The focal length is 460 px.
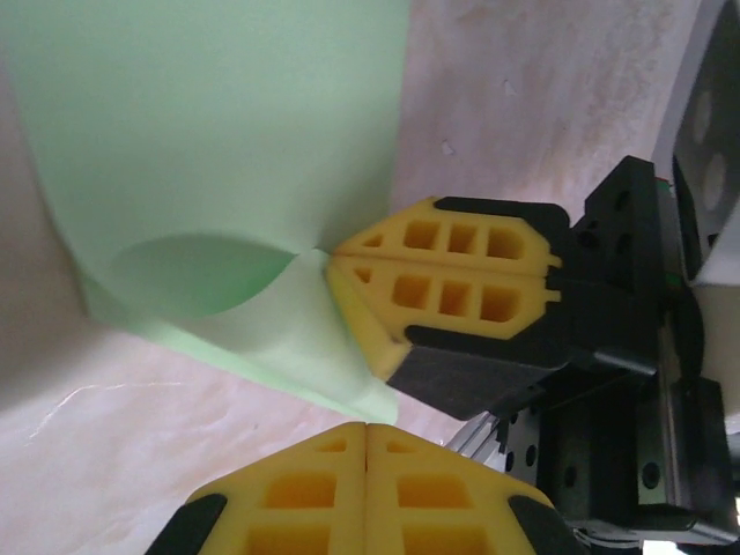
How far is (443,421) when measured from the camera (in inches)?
10.78

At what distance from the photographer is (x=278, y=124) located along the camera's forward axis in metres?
0.114

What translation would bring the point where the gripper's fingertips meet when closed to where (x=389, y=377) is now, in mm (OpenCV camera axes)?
(7, -5, 43)

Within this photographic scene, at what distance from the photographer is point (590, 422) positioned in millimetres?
121

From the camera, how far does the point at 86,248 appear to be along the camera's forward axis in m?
0.088

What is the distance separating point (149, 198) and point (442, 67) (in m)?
0.113

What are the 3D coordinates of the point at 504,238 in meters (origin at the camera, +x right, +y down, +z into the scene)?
(0.041, -0.012, 0.132)

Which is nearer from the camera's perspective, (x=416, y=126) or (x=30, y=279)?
(x=30, y=279)

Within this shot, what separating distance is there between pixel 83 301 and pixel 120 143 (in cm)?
3.2

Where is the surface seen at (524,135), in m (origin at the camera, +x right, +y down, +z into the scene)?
(0.083, -0.075, 0.233)

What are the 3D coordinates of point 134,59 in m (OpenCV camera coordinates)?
(-0.043, -0.042, 0.084)

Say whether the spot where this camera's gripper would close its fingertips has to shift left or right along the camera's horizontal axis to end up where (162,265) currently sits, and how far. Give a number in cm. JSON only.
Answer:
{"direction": "left", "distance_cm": 4.6}

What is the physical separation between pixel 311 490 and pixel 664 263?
0.109m

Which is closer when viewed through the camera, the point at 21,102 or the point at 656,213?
the point at 21,102

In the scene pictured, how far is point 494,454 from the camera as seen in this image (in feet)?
1.169

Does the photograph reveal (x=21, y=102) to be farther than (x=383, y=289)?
No

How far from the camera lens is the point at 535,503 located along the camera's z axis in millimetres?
63

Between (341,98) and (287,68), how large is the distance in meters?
0.021

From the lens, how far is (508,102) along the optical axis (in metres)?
0.206

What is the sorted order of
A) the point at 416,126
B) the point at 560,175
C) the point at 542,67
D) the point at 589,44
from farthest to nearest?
the point at 560,175 → the point at 589,44 → the point at 542,67 → the point at 416,126

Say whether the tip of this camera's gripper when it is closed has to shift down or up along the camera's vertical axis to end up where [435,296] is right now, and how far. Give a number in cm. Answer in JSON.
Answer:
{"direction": "up", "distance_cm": 3.0}

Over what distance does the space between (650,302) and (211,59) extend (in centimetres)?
11.8

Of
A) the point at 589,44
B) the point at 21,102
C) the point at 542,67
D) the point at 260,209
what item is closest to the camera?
the point at 21,102

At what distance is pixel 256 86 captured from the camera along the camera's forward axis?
0.346 ft

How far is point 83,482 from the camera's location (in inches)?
4.10

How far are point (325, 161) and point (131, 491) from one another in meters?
0.102

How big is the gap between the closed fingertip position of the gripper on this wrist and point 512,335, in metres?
0.045
